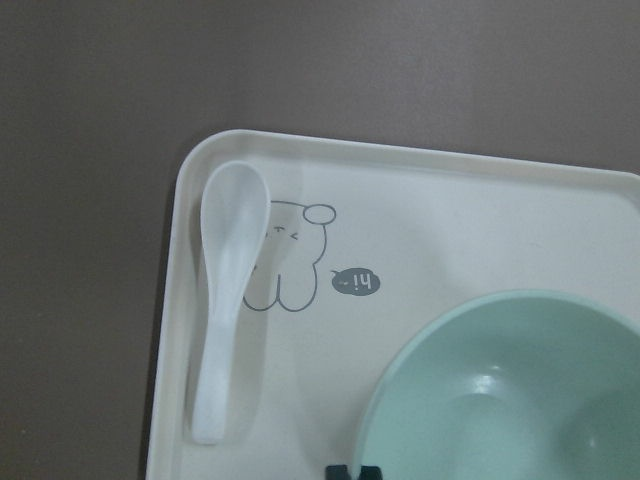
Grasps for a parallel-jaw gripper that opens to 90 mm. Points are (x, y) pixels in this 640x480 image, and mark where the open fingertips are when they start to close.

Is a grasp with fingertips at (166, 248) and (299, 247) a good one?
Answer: No

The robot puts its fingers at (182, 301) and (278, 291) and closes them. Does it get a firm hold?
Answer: Yes

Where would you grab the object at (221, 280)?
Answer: [[188, 301], [266, 301]]

